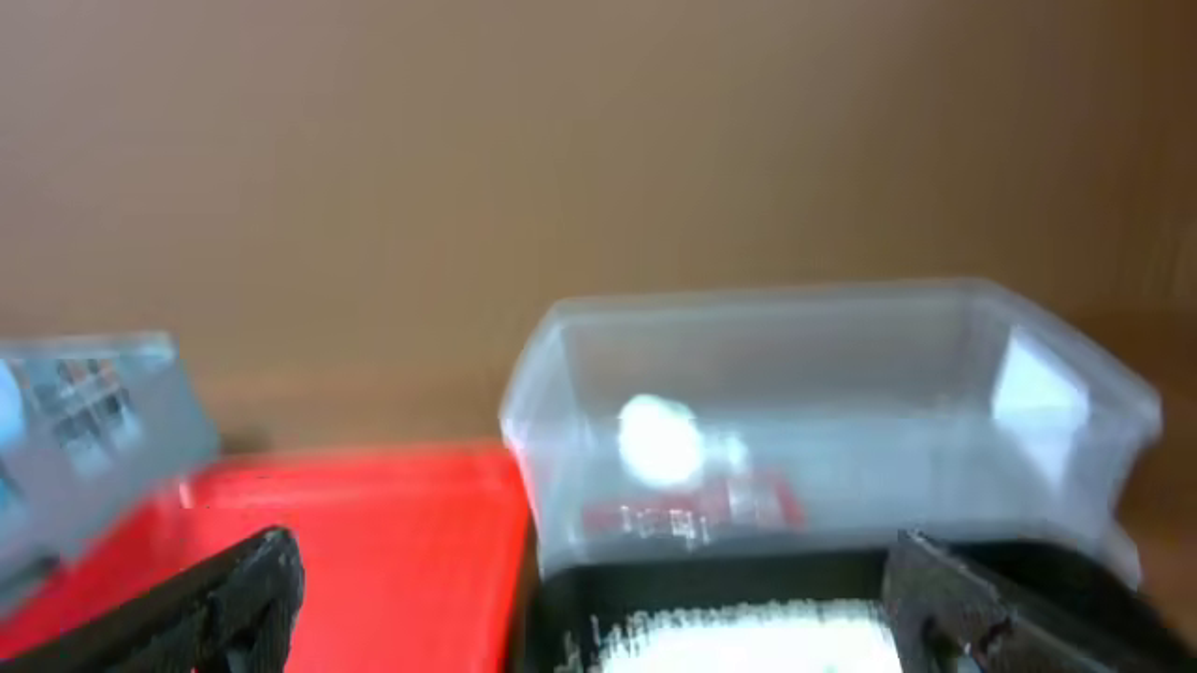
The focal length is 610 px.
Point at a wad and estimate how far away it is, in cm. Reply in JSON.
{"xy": [659, 440], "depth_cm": 41.4}
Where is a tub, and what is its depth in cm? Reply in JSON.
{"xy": [823, 376], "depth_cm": 45.9}
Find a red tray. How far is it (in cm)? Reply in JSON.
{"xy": [358, 524], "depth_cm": 42.1}
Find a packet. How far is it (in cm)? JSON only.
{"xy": [711, 509], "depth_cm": 36.4}
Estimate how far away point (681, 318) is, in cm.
45.2
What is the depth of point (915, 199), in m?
0.568
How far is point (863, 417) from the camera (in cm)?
46.2
